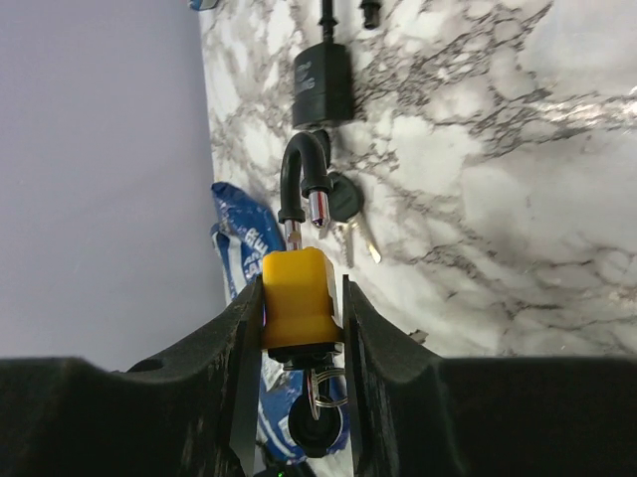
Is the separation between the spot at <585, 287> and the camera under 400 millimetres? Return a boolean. true
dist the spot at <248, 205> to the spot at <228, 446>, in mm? 342 millimetres
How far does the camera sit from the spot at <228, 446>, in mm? 88 millimetres
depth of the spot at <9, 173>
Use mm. 509 millimetres
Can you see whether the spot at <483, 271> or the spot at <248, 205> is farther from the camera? the spot at <248, 205>
